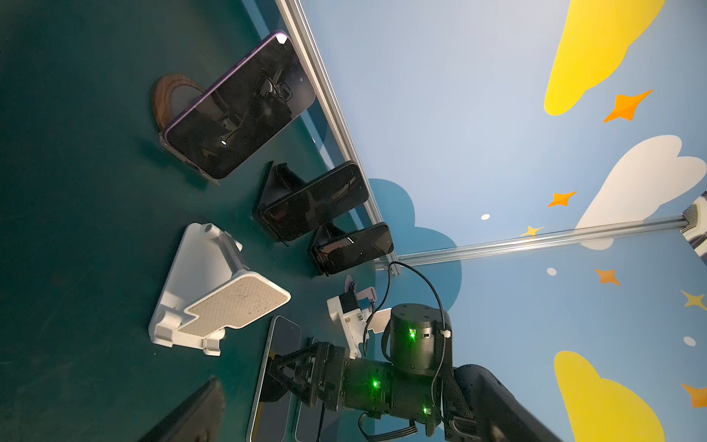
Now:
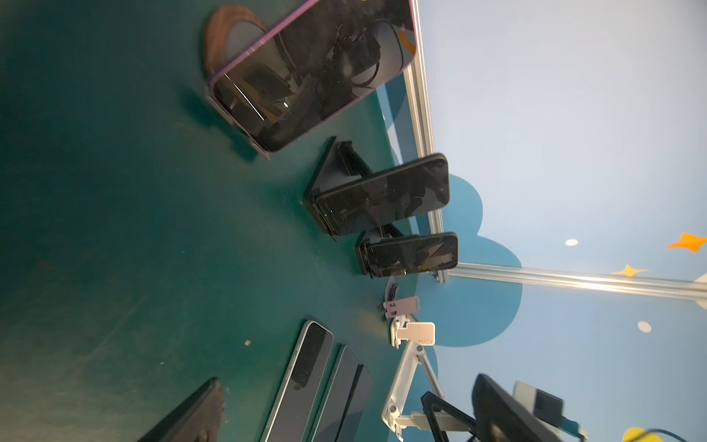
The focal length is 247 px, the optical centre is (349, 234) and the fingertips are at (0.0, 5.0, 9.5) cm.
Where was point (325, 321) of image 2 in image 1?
[290, 316]
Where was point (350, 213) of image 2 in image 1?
[290, 219]
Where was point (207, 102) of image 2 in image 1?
[162, 147]
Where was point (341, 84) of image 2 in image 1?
[265, 122]
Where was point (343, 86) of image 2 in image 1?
[267, 123]
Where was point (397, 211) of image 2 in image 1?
[329, 210]
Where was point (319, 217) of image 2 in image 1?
[269, 227]
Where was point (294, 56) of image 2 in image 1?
[227, 103]
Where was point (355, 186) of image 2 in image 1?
[290, 198]
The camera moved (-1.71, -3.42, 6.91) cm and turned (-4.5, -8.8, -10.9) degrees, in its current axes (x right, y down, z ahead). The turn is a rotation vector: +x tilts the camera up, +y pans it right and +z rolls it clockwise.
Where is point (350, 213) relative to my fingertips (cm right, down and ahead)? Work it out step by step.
Same point in image 1: (290, 219)
Lens distortion: small
Corrected for the turn = (290, 219) rotated by (4.5, 8.8, 10.9) degrees = (334, 193)
Shift in y = 193 − 213 = -20 px
Pixels from centre = 193 − 234 = -41 px
Depth = (focal length × move down − pixels from centre × move ahead) / shift = (247 × (-3.42) − (-41) × 6.91) / (-20) = (-844.74 − (-283.31)) / (-20) = -561.43 / (-20) = 28.1 cm
Right of the camera = (x − centre x) × depth / focal length = (350 − 349) × 28.1 / 247 = 0.1 cm
Down from the camera = (y − centre y) × depth / focal length = (213 − 234) × 28.1 / 247 = -2.4 cm
From the fingertips = (right, down, depth) − fingertips = (0.1, -2.4, 28.1) − (0.0, 5.0, 9.5) = (0.1, -7.4, 18.6) cm
Is that point where the fingertips would close? no
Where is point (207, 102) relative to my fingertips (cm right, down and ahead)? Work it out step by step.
Same point in image 1: (162, 147)
Lens distortion: small
Corrected for the turn = (162, 147) rotated by (4.5, 8.8, 10.9) degrees = (230, 105)
Shift in x = 230 − 207 = 23 px
Pixels from centre = 230 − 349 = -119 px
Depth = (focal length × move right − pixels from centre × move ahead) / shift = (247 × (-1.71) − (-119) × 6.91) / 23 = (-422.37 − (-822.29)) / 23 = 399.92 / 23 = 17.4 cm
Right of the camera ≈ -10.0 cm
Down from the camera ≈ -8.8 cm
From the fingertips = (right, down, depth) − fingertips = (-10.0, -8.8, 17.4) − (0.0, 5.0, 9.5) = (-10.0, -13.8, 7.9) cm
Is that point where the fingertips would close? no
